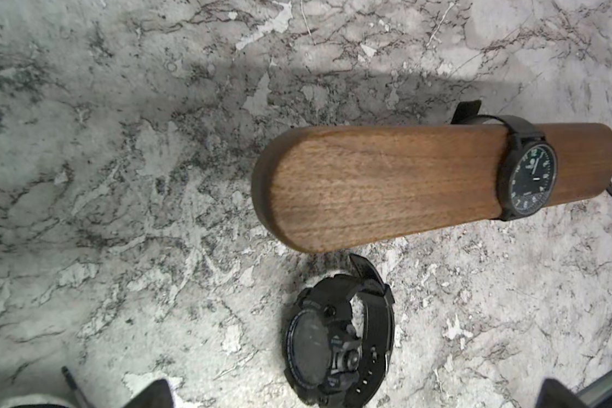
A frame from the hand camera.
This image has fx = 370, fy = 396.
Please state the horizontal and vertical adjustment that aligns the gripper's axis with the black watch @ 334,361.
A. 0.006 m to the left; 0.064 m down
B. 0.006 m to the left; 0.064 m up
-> A.
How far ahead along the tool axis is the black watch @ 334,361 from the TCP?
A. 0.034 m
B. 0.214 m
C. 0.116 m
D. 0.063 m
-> D.
